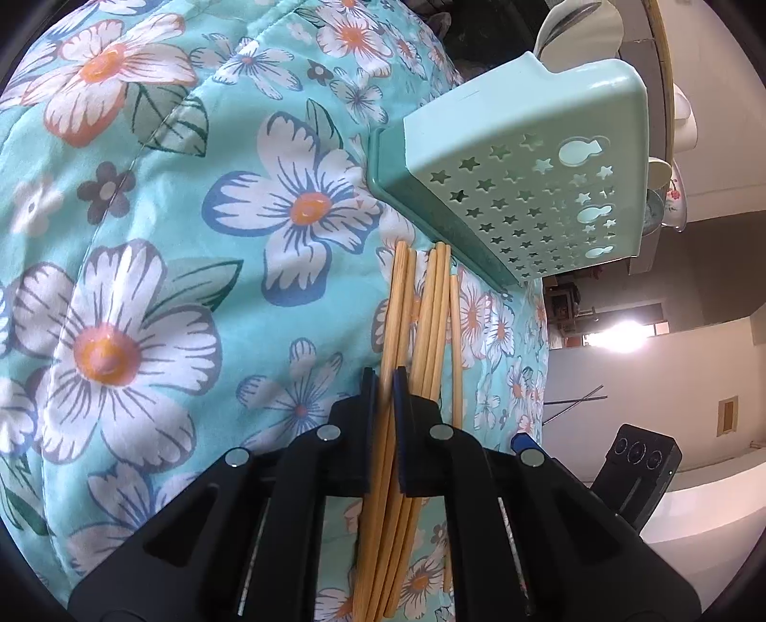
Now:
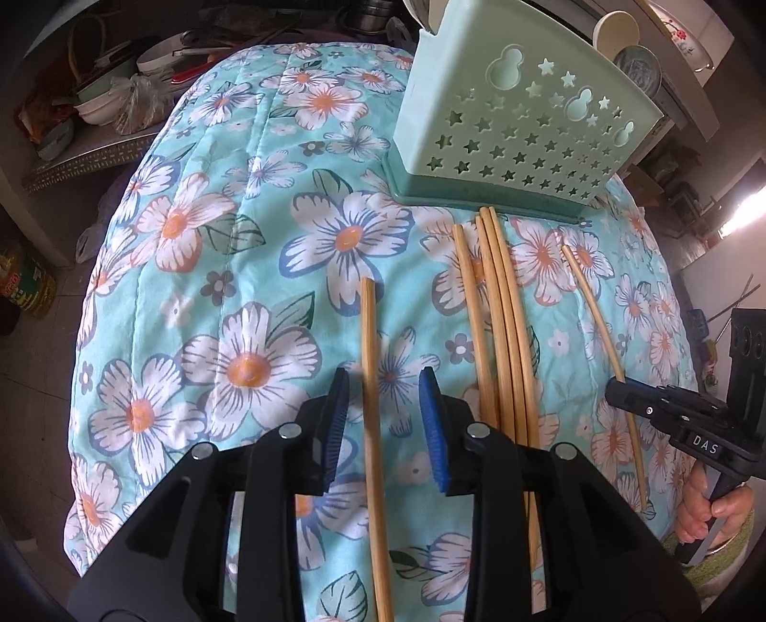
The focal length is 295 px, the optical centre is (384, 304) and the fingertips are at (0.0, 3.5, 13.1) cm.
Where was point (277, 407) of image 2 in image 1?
[141, 431]
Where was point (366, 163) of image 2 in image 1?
[359, 127]
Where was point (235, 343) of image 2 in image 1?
[98, 302]
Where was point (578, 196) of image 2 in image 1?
[520, 273]
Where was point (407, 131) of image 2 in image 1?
[437, 129]
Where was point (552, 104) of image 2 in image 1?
[578, 198]
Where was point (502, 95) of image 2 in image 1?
[553, 164]
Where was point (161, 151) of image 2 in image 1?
out of view
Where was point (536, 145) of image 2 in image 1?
[532, 218]
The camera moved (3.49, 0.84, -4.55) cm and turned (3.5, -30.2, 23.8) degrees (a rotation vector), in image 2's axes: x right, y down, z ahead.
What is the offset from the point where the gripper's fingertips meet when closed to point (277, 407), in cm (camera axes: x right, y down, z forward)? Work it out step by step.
Same point in image 1: (141, 431)
Lens distortion: too large to triangulate
Estimated depth ≈ 11.3 cm
Right of the camera ≈ -4.5 cm
Down from the camera ≈ 4.4 cm
Offset = (right, down, depth) - fingertips = (-4.5, 4.4, 11.3) - (0.0, 3.5, 13.1) = (-4.5, 0.9, -1.8) cm
Between the fingers? maybe
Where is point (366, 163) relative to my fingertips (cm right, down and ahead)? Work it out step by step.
Same point in image 1: (359, 127)
Lens distortion: too large to triangulate
Estimated depth ≈ 18.0 cm
Right of the camera ≈ -1.3 cm
Down from the camera ≈ -9.4 cm
Offset = (right, down, depth) - fingertips = (-1.3, -9.4, 18.0) - (0.0, 3.5, 13.1) = (-1.3, -12.9, 4.9) cm
Between the fingers? no
